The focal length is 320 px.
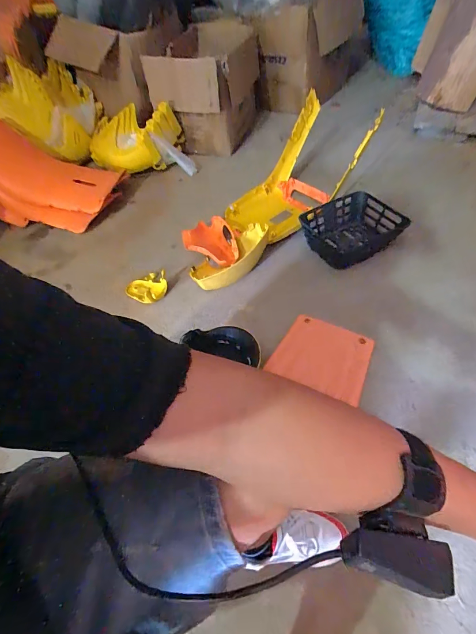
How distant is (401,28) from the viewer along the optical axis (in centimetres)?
192.5

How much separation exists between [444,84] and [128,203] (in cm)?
160.8

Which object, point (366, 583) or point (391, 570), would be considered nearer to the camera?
point (391, 570)

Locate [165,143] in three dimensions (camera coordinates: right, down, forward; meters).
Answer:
(-0.325, -0.778, 1.490)

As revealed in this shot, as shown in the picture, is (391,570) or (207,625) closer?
(391,570)

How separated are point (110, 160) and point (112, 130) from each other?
122 millimetres

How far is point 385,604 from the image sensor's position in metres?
0.563

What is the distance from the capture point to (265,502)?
0.821ft

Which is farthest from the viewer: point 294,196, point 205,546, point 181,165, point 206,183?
point 206,183

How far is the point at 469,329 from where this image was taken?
89.1 centimetres

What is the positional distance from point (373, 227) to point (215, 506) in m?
1.159

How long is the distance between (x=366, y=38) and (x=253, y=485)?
2533 mm

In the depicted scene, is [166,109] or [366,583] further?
[166,109]

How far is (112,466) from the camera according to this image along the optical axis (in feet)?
0.984

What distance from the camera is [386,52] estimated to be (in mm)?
2012

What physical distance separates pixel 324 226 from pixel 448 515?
1113mm

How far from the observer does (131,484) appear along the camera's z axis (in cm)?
29.5

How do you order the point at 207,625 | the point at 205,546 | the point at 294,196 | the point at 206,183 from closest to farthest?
the point at 205,546, the point at 207,625, the point at 294,196, the point at 206,183

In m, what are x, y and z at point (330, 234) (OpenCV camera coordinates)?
(0.348, -0.308, 1.216)

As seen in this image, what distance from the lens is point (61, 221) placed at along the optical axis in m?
1.361

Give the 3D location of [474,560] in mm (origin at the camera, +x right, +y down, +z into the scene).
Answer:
(453, 464, 595)

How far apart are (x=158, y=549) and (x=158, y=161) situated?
159.5 cm

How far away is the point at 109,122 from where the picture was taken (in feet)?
4.928
